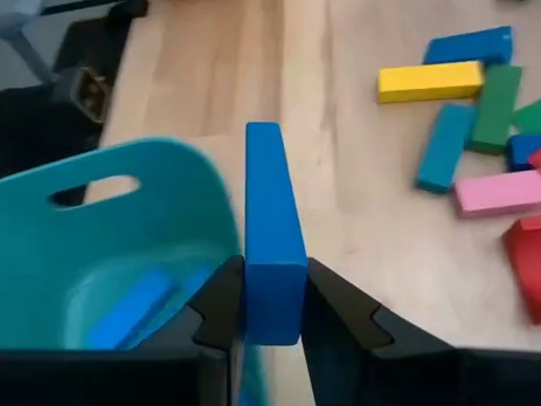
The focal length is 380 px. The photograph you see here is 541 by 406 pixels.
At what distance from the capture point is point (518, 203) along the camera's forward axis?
264 millimetres

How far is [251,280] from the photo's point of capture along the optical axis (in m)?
0.089

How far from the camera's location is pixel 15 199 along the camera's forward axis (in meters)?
0.221

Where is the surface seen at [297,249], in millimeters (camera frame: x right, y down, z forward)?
(6, 11, 93)

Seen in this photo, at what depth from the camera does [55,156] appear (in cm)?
37.9

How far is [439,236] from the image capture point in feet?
0.910

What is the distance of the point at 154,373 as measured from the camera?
0.035 m

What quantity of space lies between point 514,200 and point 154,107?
12.52 inches

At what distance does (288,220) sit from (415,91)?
0.261 meters

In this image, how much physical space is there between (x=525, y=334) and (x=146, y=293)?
0.817 feet

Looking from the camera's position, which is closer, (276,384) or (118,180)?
(276,384)

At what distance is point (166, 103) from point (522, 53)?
0.318m

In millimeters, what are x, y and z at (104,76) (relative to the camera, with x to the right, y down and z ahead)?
(-190, -144, 415)

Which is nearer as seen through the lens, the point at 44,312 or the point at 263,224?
the point at 263,224

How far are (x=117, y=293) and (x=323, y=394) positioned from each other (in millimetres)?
252

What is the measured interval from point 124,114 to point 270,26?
0.179 meters

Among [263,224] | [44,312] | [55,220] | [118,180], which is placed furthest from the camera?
[118,180]

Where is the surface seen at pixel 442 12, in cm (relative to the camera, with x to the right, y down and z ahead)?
(15.8, -17.6, 36.5)

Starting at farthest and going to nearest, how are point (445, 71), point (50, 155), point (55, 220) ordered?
point (50, 155)
point (445, 71)
point (55, 220)

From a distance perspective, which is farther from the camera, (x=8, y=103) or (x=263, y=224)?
(x=8, y=103)

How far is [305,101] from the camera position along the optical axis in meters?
0.350

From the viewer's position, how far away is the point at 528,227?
24.2 centimetres

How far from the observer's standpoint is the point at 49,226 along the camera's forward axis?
0.811ft
